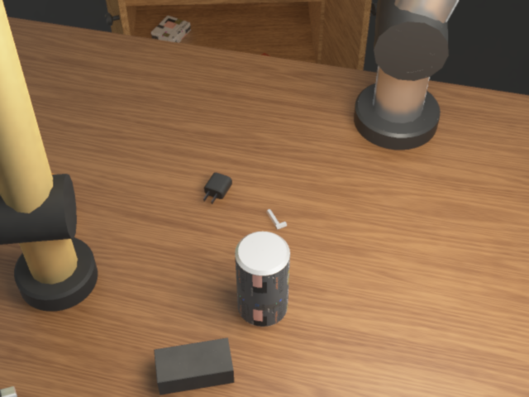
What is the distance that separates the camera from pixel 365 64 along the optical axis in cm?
251.7

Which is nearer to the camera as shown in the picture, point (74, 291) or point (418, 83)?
point (74, 291)

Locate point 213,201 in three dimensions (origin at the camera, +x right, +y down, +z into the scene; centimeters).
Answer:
(-7.4, 0.4, 110.8)

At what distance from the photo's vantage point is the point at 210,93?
127.8cm

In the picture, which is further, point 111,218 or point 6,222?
point 111,218

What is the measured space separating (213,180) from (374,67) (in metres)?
1.509

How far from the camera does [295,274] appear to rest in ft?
3.391

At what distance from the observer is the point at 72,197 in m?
0.936

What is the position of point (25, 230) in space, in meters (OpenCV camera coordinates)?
(-0.279, 0.037, 0.884)

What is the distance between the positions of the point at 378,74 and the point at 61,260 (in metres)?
0.539

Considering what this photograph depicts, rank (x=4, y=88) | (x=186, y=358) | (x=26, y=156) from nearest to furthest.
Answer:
(x=4, y=88)
(x=26, y=156)
(x=186, y=358)

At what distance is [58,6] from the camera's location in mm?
2734

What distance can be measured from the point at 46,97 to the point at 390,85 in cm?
57.0

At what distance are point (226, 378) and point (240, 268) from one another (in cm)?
13.6

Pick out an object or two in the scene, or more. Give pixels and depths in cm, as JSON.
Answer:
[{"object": "can", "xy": [262, 278], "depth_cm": 89.3}]

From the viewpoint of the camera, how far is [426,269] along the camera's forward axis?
1039 mm

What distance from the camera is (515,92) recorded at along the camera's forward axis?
2423 millimetres

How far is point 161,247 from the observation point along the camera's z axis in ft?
3.490
